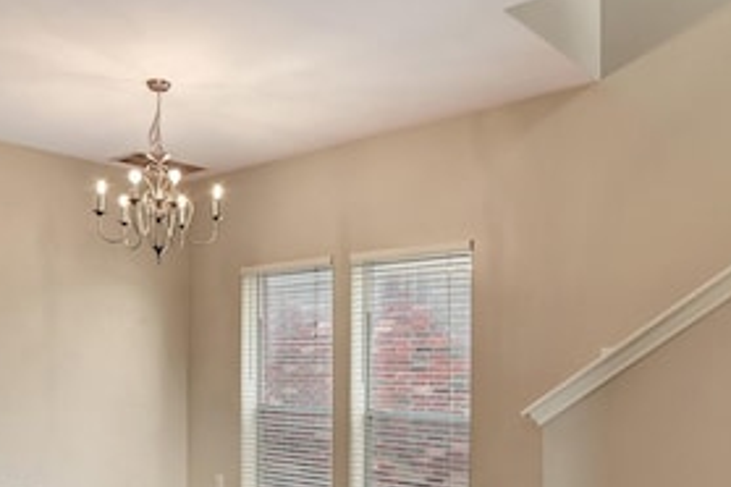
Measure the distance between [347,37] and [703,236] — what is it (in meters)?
1.94

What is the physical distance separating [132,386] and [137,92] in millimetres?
2440

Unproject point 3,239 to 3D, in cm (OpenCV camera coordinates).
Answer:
(-244, -2, 503)

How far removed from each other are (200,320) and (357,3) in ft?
11.1

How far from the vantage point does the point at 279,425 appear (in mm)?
5405

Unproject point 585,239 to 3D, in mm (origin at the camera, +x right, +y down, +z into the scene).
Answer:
(1145, 3, 4251)

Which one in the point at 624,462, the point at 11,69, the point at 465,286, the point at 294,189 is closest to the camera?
the point at 624,462

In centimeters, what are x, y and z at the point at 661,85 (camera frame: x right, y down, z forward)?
(144, -75, 410)

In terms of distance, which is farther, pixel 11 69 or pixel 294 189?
pixel 294 189

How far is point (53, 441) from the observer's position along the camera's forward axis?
5.13 metres

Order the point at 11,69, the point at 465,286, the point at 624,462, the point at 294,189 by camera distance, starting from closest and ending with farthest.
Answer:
1. the point at 624,462
2. the point at 11,69
3. the point at 465,286
4. the point at 294,189

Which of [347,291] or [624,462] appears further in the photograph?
[347,291]

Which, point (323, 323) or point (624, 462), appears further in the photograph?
point (323, 323)

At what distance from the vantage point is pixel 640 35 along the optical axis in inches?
166

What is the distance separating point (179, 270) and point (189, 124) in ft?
5.43

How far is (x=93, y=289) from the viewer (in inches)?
217

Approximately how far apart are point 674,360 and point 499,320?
5.87 ft

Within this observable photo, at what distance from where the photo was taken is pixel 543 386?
4.25 meters

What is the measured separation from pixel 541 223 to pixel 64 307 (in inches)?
129

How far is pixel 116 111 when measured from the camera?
4536 mm

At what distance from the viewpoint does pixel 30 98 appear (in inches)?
168

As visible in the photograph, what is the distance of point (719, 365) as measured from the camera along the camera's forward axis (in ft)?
8.60

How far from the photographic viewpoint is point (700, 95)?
3.98 metres
